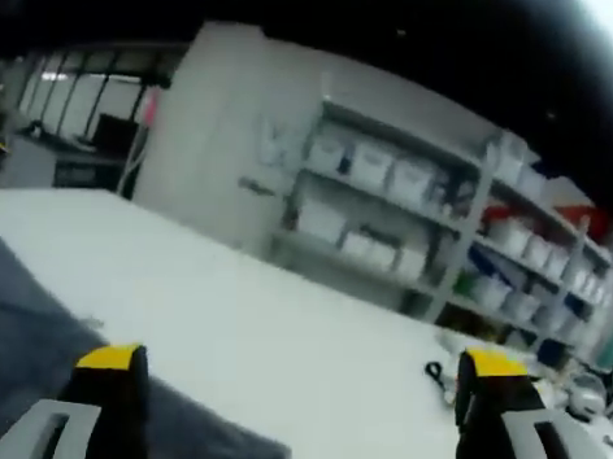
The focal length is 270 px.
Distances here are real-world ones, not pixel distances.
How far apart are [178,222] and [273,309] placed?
2401 millimetres

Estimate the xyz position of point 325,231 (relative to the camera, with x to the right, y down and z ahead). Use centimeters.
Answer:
(16.0, 1.7, 233.5)

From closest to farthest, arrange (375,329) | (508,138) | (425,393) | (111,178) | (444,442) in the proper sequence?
(444,442)
(425,393)
(375,329)
(508,138)
(111,178)

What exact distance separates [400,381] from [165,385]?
0.478 meters

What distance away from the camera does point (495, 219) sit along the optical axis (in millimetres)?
2255

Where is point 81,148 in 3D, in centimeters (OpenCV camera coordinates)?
(-214.5, -78.1, 190.2)

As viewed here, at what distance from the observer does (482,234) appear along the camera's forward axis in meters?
2.497

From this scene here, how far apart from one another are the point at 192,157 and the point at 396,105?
215.2 cm

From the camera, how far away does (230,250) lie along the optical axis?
3.315 feet

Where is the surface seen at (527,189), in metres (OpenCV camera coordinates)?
(2.049, -0.360, 1.926)

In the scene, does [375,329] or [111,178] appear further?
[111,178]

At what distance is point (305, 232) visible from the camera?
2348 millimetres

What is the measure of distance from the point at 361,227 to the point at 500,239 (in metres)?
1.376

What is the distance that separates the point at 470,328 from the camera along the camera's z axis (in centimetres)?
237.6

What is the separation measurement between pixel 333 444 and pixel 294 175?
8.115 ft

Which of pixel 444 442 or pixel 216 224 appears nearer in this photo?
pixel 444 442

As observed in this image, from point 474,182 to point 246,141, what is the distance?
2.369 meters

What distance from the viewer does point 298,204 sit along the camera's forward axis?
2.662 meters

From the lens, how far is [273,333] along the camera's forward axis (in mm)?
563

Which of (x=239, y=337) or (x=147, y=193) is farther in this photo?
(x=147, y=193)

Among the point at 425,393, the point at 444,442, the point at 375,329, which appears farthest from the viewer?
the point at 375,329

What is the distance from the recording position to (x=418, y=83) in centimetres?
245.4

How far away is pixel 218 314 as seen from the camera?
548 millimetres
